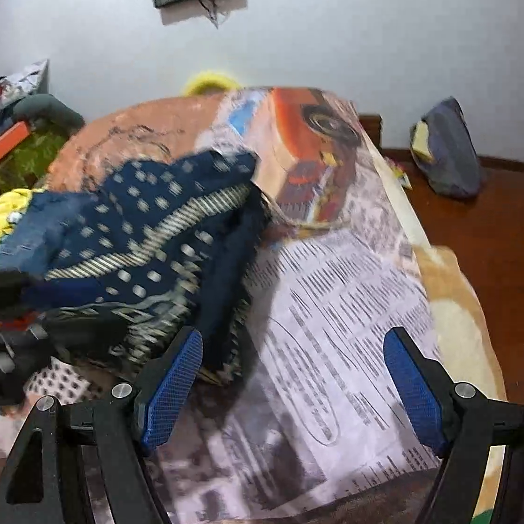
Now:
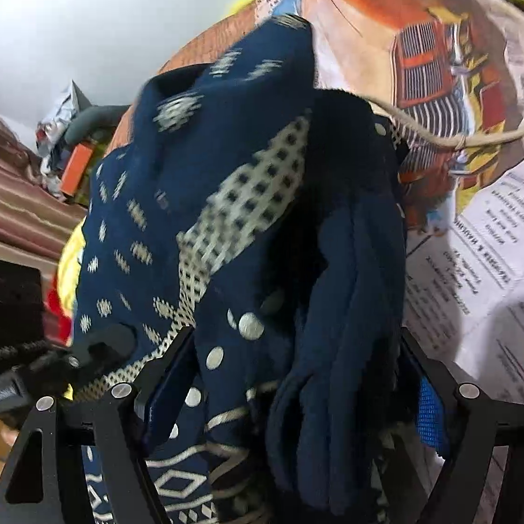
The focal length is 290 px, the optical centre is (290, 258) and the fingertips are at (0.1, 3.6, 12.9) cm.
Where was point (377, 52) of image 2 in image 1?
[279, 168]
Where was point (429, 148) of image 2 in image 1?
[282, 223]
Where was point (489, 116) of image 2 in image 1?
[321, 215]
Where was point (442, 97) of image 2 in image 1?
[300, 203]
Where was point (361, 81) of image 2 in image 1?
[262, 181]
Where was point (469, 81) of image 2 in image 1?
[320, 198]
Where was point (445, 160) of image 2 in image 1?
[288, 230]
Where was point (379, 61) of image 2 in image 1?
[278, 173]
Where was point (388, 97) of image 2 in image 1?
[273, 194]
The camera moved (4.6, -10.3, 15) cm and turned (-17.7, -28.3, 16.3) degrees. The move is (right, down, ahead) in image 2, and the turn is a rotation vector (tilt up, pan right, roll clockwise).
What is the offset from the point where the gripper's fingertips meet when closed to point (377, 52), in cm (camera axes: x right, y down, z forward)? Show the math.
Match in image 1: (279, 168)
Lens distortion: too large to triangulate
Depth ≈ 21.9 cm
Right of the camera ≈ 8.5 cm
Down from the camera ≈ -20.0 cm
Offset = (right, down, depth) − fingertips = (8.5, -20.0, 21.9) − (0.1, 3.6, 12.9) = (8.4, -23.6, 9.0) cm
Would the fingertips close on that exact spot? no
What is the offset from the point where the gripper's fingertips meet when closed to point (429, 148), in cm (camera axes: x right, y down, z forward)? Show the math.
Match in image 1: (282, 223)
Lens distortion: too large to triangulate
Depth ≈ 15.5 cm
Right of the camera ≈ 8.6 cm
Down from the camera ≈ -6.8 cm
Offset = (right, down, depth) − fingertips = (8.6, -6.8, 15.5) − (0.1, 3.6, 12.9) = (8.5, -10.4, 2.6) cm
Would the fingertips close on that exact spot? no
